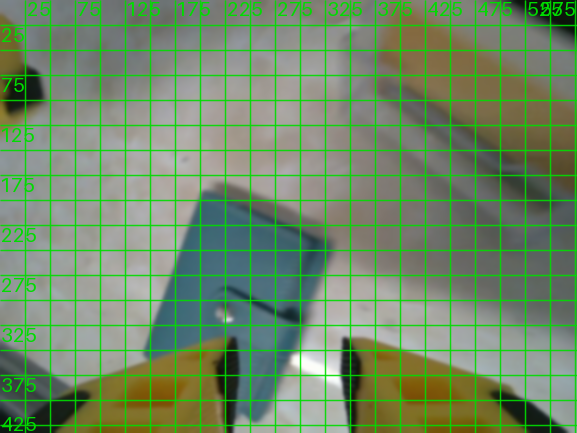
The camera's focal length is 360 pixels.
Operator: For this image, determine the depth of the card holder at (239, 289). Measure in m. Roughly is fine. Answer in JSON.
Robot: {"estimate_m": 0.18}
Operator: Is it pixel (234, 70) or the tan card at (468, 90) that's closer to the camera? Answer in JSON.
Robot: {"estimate": "tan card at (468, 90)"}
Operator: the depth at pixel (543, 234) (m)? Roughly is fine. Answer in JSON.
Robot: {"estimate_m": 0.15}
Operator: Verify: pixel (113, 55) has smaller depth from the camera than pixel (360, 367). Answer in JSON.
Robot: {"estimate": false}
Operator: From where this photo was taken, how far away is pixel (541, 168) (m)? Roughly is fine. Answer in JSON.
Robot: {"estimate_m": 0.12}
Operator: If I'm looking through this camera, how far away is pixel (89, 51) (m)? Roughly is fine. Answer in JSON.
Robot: {"estimate_m": 0.26}
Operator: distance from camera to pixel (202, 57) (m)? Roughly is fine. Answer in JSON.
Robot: {"estimate_m": 0.22}
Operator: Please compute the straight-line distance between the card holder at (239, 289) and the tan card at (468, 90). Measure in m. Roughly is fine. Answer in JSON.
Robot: {"estimate_m": 0.13}
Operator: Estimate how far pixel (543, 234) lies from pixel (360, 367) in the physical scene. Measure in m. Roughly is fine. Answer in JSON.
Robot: {"estimate_m": 0.12}
